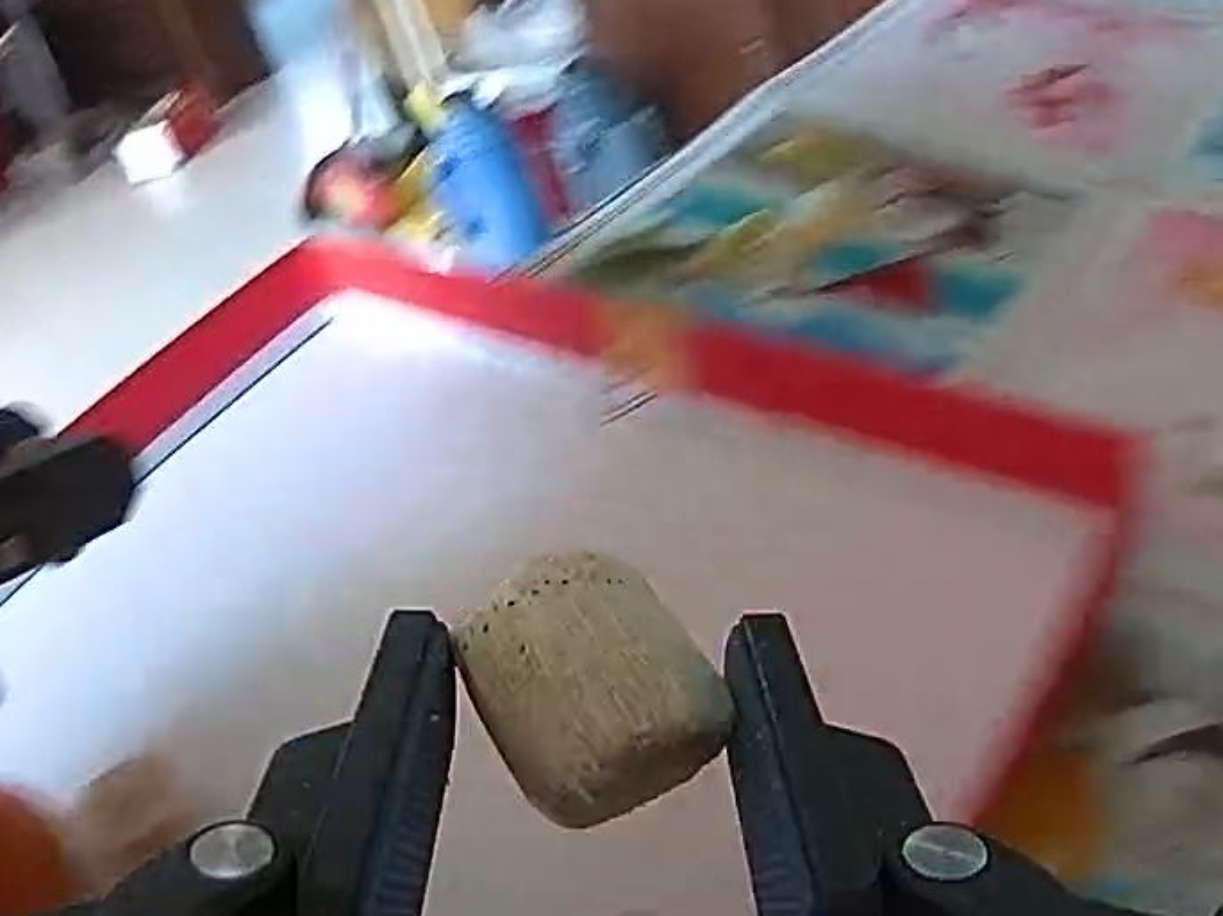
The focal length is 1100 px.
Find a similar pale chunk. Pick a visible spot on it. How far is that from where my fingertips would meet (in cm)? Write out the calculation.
Where the fingertips would meet: at (597, 661), depth ≈ 12.9 cm
Similar pale chunk: at (595, 693), depth ≈ 10.7 cm
Forward = object depth - fingertip depth = 10.7 - 12.9 = -2.2 cm
Right of the fingertips ≈ 0.0 cm
Down from the fingertips ≈ -0.3 cm
Total distance = sqrt(forward^2 + right^2 + down^2) = sqrt((-2.2)^2 + 0.0^2 + (-0.3)^2) = 2.2 cm
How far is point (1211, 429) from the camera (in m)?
0.221
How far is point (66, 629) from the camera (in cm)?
25.9
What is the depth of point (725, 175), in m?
0.360
